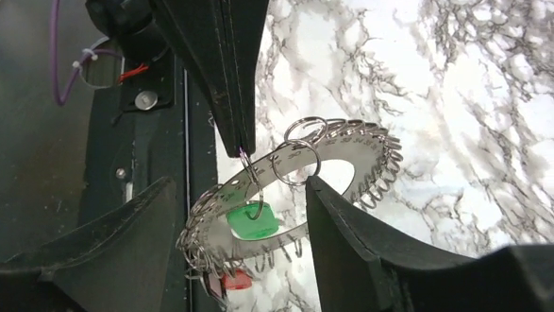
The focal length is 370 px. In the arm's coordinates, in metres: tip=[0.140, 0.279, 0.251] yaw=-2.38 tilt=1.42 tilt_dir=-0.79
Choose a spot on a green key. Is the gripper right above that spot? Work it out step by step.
Green key: pixel (248, 229)
Where the gripper would land: (253, 219)
Gap right in the image ≈ -0.004 m
Gap up in the image ≈ -0.002 m
Image right, in the arm's axes = (cos(yaw), sin(yaw)) = (cos(-2.38), sin(-2.38)) = (-0.724, -0.690)
Image up, in the arm's axes = (-sin(yaw), cos(yaw)) = (0.690, -0.724)
Move = gap right * image right + gap up * image up = -0.004 * (-0.724, -0.690) + (-0.002) * (0.690, -0.724) = (0.002, 0.004) m
New position = tip + move = (0.140, 0.279) + (0.002, 0.004) = (0.142, 0.283) m
Distance to move = sqrt(0.002^2 + 0.004^2) = 0.004 m
Lined up (within 0.02 m)? 0.004 < 0.02, so yes
